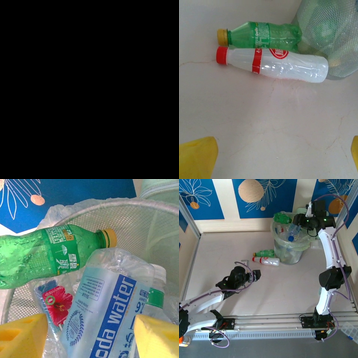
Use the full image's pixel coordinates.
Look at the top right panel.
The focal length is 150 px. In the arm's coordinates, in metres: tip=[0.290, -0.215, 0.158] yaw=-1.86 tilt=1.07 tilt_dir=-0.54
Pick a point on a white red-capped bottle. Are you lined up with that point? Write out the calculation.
White red-capped bottle: pixel (281, 67)
Going straight down, the gripper lands at: (242, 164)
Gap right in the image ≈ 0.038 m
Gap up in the image ≈ 0.151 m
Image right, in the arm's axes = (cos(yaw), sin(yaw)) = (cos(-1.86), sin(-1.86)) = (-0.285, -0.958)
Image up, in the arm's axes = (-sin(yaw), cos(yaw)) = (0.958, -0.285)
Move = gap right × image right + gap up × image up = 0.038 × (-0.285, -0.958) + 0.151 × (0.958, -0.285) = (0.134, -0.079) m
New position = tip + move = (0.290, -0.215) + (0.134, -0.079) = (0.424, -0.294) m
Length of the move = √(0.134² + (-0.079)²) = 0.156 m
Lined up (within 0.02 m)? 0.156 ≥ 0.02, so no
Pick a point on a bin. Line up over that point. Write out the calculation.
Bin: pixel (349, 37)
Going straight down, the gripper lands at: (242, 164)
Gap right in the image ≈ 0.136 m
Gap up in the image ≈ 0.195 m
Image right, in the arm's axes = (cos(yaw), sin(yaw)) = (cos(-1.86), sin(-1.86)) = (-0.285, -0.958)
Image up, in the arm's axes = (-sin(yaw), cos(yaw)) = (0.958, -0.285)
Move = gap right × image right + gap up × image up = 0.136 × (-0.285, -0.958) + 0.195 × (0.958, -0.285) = (0.148, -0.186) m
New position = tip + move = (0.290, -0.215) + (0.148, -0.186) = (0.438, -0.401) m
Length of the move = √(0.148² + (-0.186)²) = 0.238 m
Lined up already (within 0.02 m)? 0.238 ≥ 0.02, so no
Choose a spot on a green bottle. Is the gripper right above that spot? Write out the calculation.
Green bottle: pixel (266, 34)
Going straight down, the gripper lands at: (242, 164)
Gap right in the image ≈ 0.003 m
Gap up in the image ≈ 0.207 m
Image right, in the arm's axes = (cos(yaw), sin(yaw)) = (cos(-1.86), sin(-1.86)) = (-0.285, -0.958)
Image up, in the arm's axes = (-sin(yaw), cos(yaw)) = (0.958, -0.285)
Move = gap right × image right + gap up × image up = 0.003 × (-0.285, -0.958) + 0.207 × (0.958, -0.285) = (0.197, -0.062) m
New position = tip + move = (0.290, -0.215) + (0.197, -0.062) = (0.487, -0.277) m
Length of the move = √(0.197² + (-0.062)²) = 0.207 m
Lined up (within 0.02 m)? 0.207 ≥ 0.02, so no
